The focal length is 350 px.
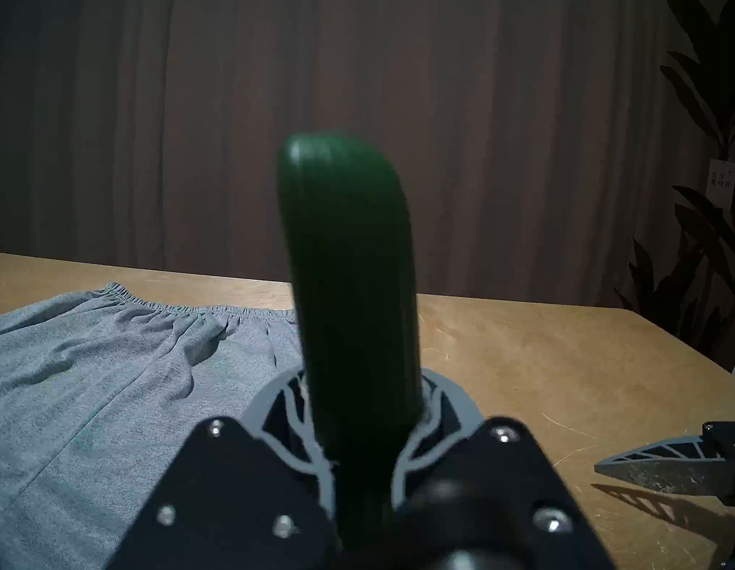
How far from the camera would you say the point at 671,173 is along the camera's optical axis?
3.264 feet

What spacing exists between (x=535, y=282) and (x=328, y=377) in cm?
118.8

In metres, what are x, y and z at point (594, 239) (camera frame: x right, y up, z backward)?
(0.730, 0.140, -1.065)

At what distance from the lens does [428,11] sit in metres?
0.90

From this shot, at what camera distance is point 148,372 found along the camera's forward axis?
0.25 metres

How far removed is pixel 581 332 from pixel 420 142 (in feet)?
2.58

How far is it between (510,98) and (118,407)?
1131 mm

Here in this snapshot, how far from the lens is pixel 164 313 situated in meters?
0.34

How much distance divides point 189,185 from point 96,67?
1.664 feet

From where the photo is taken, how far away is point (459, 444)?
0.08 m

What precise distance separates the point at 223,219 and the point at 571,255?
113.4cm

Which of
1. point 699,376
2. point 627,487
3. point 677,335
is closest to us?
point 627,487

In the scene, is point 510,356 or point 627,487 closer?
point 627,487

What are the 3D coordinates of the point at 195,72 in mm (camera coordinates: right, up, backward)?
(-532, 645, -969)

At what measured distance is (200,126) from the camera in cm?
101.8

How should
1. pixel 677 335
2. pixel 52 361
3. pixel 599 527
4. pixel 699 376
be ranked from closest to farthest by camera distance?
1. pixel 599 527
2. pixel 52 361
3. pixel 699 376
4. pixel 677 335

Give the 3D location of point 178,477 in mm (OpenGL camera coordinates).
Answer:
(-37, -39, -66)

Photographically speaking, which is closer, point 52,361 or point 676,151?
point 52,361

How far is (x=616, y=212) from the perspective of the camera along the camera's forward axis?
1.04 m

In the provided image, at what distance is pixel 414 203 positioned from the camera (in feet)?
3.55

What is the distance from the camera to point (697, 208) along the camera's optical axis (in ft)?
2.56

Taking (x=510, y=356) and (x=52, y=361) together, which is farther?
(x=510, y=356)

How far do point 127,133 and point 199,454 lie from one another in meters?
1.28
